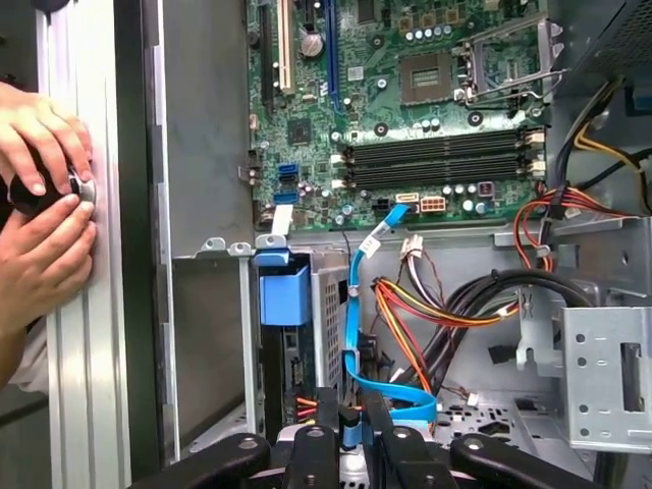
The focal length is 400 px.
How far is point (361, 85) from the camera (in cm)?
34.3
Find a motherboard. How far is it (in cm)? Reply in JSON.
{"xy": [372, 119], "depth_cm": 34.0}
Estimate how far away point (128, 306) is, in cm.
21.8
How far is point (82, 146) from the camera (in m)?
0.424
